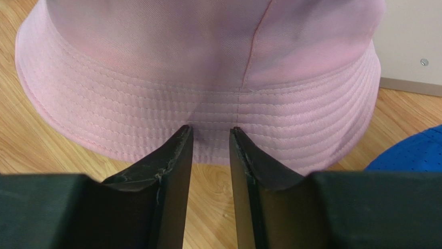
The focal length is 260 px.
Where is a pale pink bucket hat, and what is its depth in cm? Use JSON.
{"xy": [198, 50], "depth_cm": 12.1}
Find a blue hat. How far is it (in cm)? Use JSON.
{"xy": [433, 149], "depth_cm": 10.9}
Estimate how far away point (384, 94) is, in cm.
29.8
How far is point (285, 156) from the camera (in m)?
0.152
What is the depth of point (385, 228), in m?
0.030
